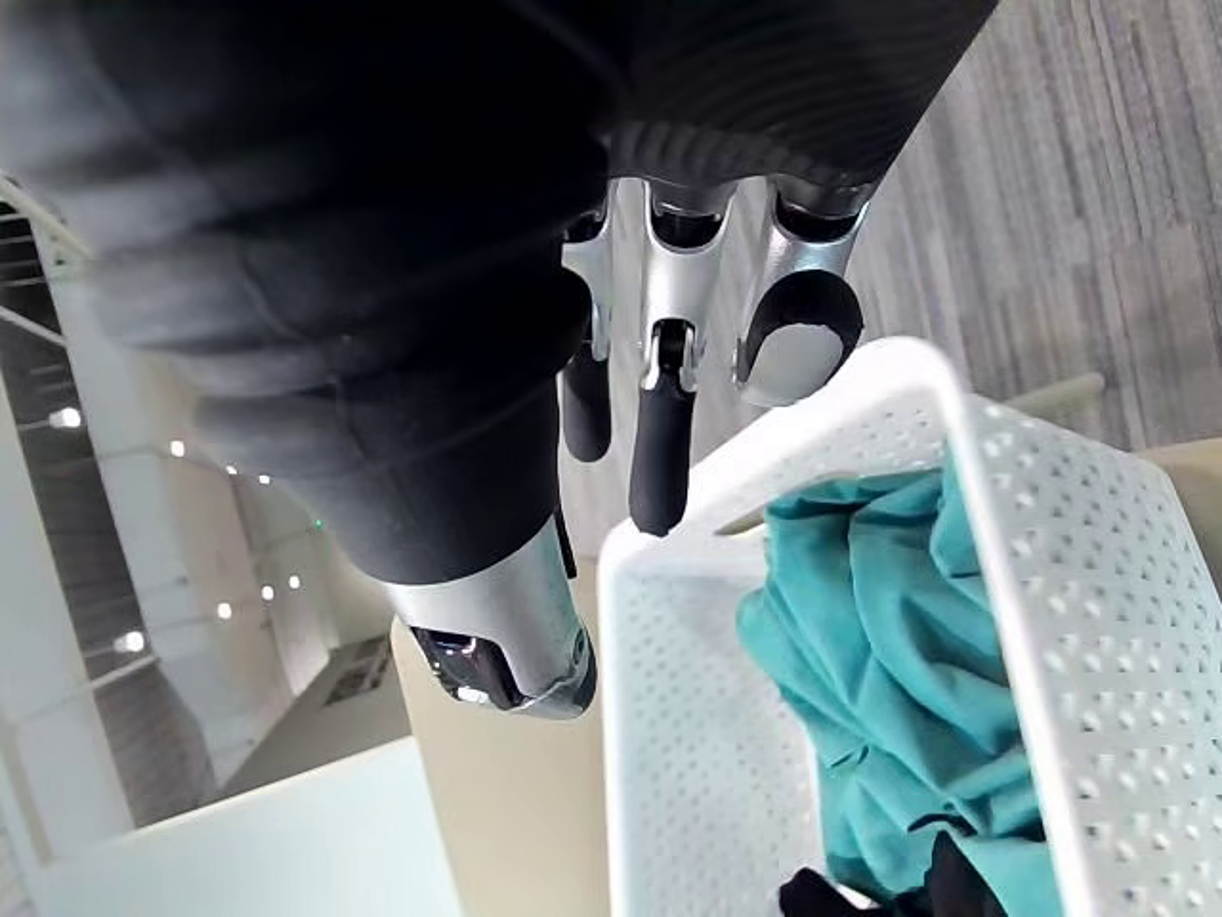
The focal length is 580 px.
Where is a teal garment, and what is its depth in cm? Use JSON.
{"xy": [867, 621], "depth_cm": 21.4}
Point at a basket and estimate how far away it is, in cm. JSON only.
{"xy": [1096, 577], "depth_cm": 15.1}
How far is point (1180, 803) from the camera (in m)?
0.140
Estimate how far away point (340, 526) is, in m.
0.060
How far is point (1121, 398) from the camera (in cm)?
52.4
